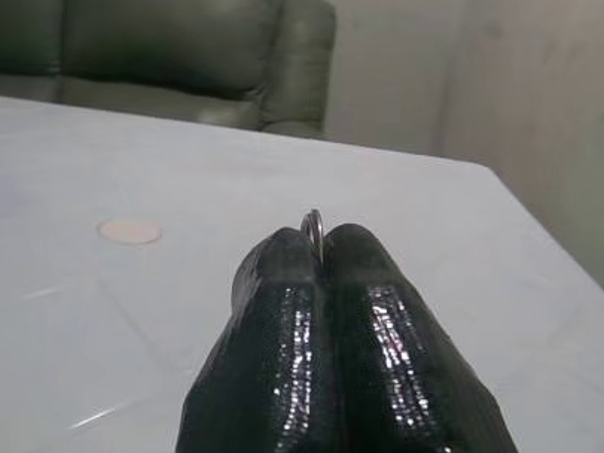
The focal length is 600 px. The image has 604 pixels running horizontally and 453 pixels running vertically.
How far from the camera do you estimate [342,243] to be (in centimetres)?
8.8

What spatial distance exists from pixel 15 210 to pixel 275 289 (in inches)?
17.14

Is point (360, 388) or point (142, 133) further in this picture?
point (142, 133)

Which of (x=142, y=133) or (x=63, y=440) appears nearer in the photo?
(x=63, y=440)

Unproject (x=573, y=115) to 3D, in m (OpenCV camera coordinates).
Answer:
(0.446, -0.184, 1.027)

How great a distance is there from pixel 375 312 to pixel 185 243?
387 millimetres

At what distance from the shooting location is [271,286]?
7.4cm

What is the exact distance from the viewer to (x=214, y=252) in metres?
0.44

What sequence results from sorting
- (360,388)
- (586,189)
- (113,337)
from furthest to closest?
(586,189) > (113,337) > (360,388)

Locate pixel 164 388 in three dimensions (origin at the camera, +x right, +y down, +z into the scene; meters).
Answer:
(-0.067, 0.078, 0.288)

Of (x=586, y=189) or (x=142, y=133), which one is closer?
(x=142, y=133)

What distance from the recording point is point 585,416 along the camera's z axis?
33.1 centimetres

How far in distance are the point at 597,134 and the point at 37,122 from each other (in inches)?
32.18

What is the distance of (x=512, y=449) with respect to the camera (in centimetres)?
6.4

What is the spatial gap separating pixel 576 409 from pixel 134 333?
0.24 m

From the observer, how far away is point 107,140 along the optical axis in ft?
2.48

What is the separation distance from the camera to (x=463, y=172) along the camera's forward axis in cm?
78.9

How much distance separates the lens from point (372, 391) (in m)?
0.06

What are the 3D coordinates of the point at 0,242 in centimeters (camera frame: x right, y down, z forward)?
(-20.6, 1.1, 39.9)

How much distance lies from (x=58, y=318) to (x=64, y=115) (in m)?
0.57

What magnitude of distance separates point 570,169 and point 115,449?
0.94m

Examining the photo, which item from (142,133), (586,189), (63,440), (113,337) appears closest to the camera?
(63,440)

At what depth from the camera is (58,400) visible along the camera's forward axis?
0.876 ft
